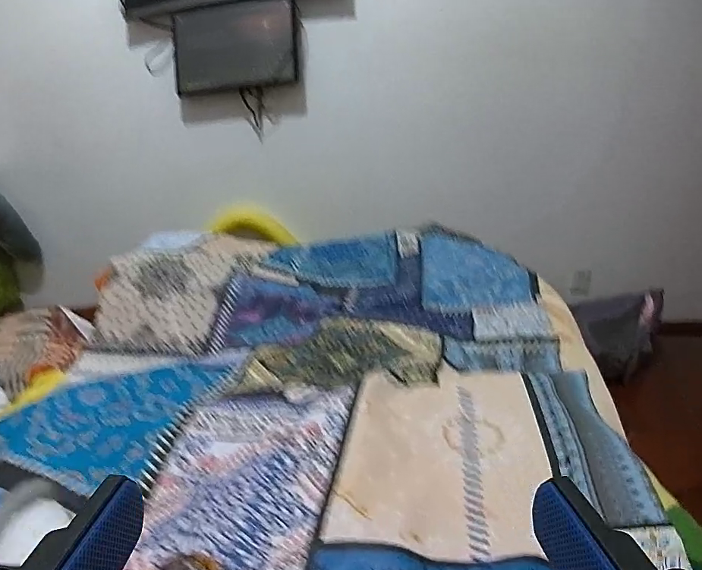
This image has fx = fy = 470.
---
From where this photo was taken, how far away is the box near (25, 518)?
262 millimeters.
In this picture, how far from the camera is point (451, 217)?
1594 millimeters.
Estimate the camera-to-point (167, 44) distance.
1349 millimeters.
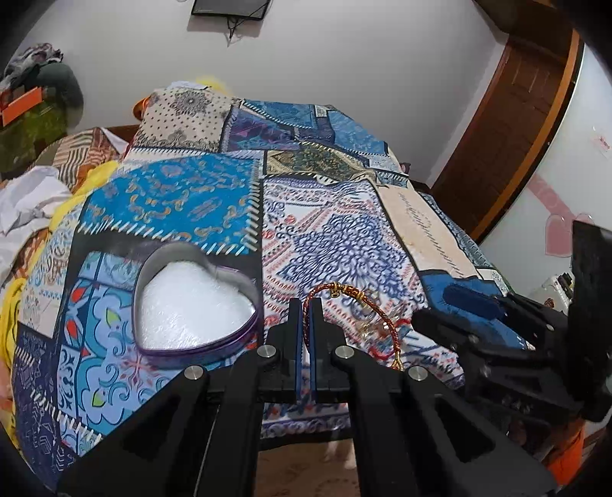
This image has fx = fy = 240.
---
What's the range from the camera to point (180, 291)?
158 millimeters.
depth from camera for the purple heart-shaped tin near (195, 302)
156 millimeters.
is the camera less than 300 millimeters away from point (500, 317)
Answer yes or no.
Yes.
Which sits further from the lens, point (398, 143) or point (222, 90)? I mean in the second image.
Point (398, 143).
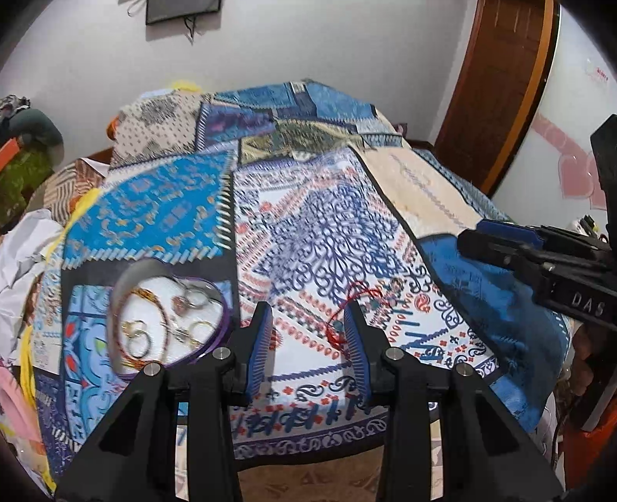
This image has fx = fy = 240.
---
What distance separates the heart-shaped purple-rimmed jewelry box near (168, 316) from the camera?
144 millimeters.
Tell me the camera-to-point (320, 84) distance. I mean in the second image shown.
1219 millimeters.
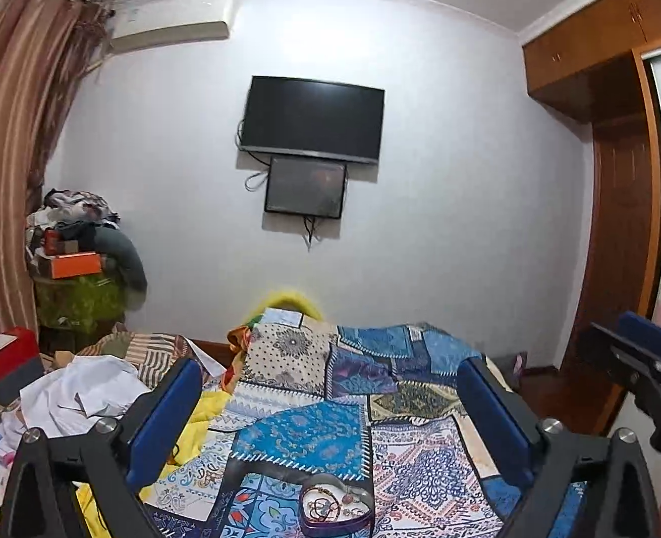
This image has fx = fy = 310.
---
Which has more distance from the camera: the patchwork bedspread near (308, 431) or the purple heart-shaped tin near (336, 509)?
The patchwork bedspread.
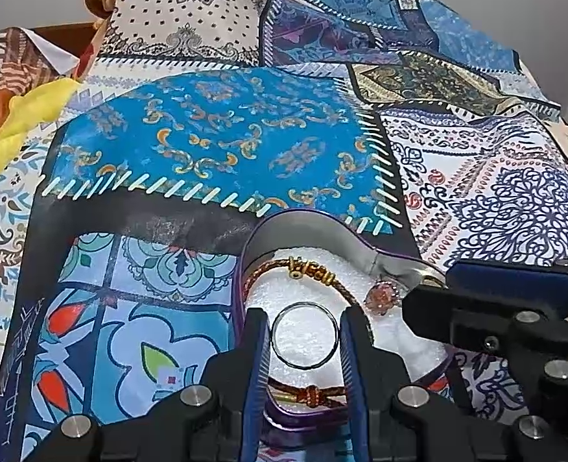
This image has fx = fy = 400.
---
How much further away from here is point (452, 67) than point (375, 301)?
324 millimeters.
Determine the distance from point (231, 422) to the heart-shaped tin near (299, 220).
118 millimeters.
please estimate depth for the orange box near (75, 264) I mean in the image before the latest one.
1093 millimeters.
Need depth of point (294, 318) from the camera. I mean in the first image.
756 millimeters.
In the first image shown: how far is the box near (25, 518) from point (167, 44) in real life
1520 millimeters.
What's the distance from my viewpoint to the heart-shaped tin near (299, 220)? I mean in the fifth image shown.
182 millimeters.
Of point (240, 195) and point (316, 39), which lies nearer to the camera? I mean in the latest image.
Point (240, 195).
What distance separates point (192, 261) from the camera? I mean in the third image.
206 millimeters.
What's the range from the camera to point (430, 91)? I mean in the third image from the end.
1492 millimeters.
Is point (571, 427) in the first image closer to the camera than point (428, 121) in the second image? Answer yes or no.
Yes.
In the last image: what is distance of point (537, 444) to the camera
56 millimeters.
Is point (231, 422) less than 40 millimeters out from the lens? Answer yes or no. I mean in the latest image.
No.
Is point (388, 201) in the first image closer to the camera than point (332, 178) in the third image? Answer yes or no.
No.
